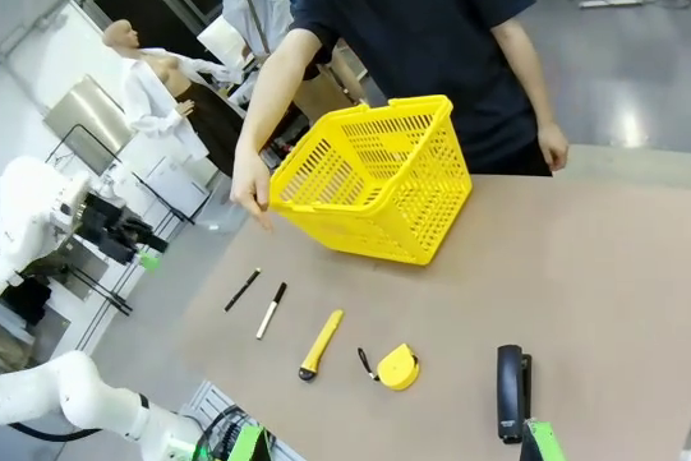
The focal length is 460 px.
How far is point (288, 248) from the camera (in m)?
1.074
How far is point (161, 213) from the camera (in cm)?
413.6
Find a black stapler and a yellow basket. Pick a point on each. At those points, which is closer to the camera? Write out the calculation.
Black stapler: at (512, 362), depth ≈ 54.0 cm
Yellow basket: at (368, 157), depth ≈ 95.7 cm
Comparison: 54.0 < 95.7
Closer to the camera: black stapler
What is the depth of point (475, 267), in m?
0.728
